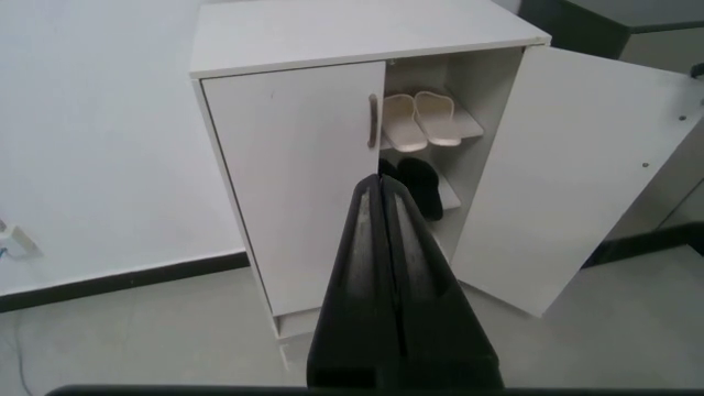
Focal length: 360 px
From the camera's viewpoint, the closer of the cabinet @ (297,165) and the spot at pixel (140,243) is the cabinet @ (297,165).
The distance between the camera and the spot at pixel (31,51) comes out to 66.9 centimeters.
Looking at the spot at pixel (683,197) and the spot at pixel (132,140), the camera sits closer to the spot at pixel (132,140).
